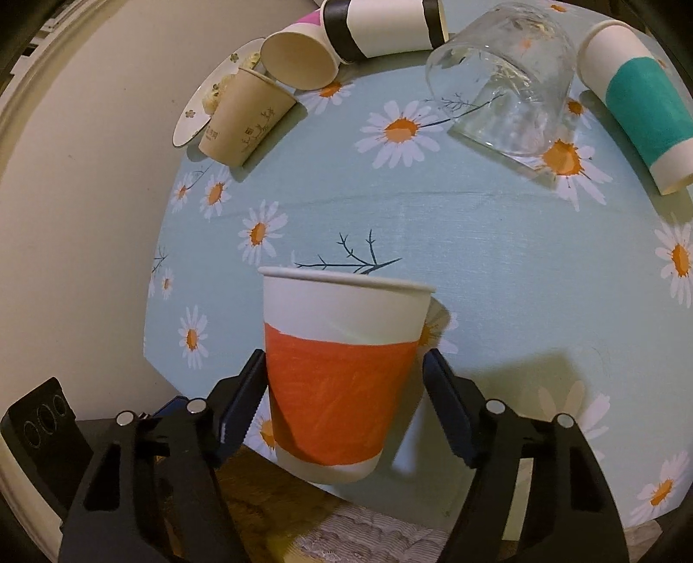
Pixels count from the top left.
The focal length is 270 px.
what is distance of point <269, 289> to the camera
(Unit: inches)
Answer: 3.9
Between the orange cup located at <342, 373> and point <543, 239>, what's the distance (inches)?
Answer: 4.5
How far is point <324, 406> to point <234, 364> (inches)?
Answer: 5.3
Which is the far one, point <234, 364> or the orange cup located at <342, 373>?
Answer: point <234, 364>
